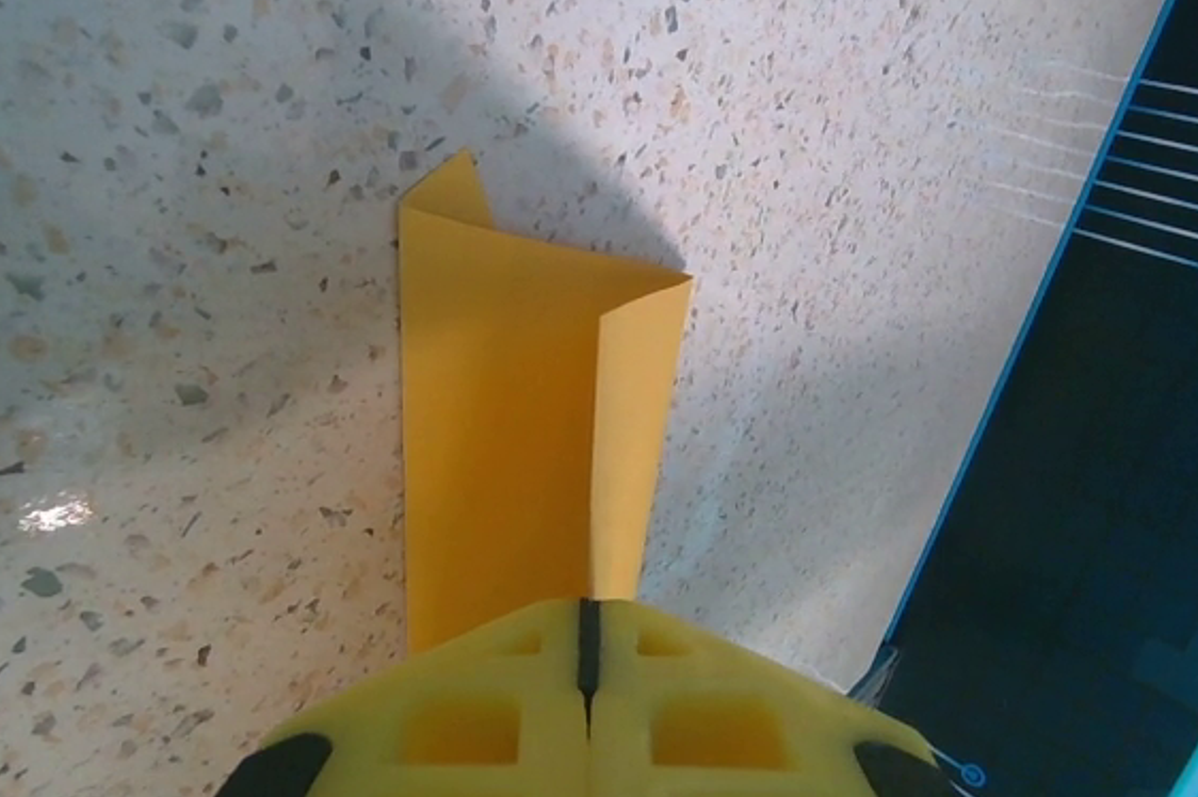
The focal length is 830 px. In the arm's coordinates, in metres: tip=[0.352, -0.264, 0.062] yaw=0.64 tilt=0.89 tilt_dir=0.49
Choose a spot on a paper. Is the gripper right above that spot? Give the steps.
Paper: pixel (538, 346)
Spot straight below the gripper: (321, 453)
Gap right in the image ~ 0.041 m
Gap up in the image ~ 0.000 m
Image right, in the arm's axes = (cos(yaw), sin(yaw)) = (cos(0.64), sin(0.64)) = (0.802, 0.597)
Image up, in the arm's axes = (-sin(yaw), cos(yaw)) = (-0.597, 0.802)
Move = gap right * image right + gap up * image up = 0.041 * (0.802, 0.597) + 0.000 * (-0.597, 0.802) = (0.033, 0.024) m
New position = tip + move = (0.352, -0.264) + (0.033, 0.024) = (0.385, -0.240) m
Distance to move = sqrt(0.033**2 + 0.024**2) = 0.041 m
Lined up (within 0.02 m)? 0.041 >= 0.02, so no
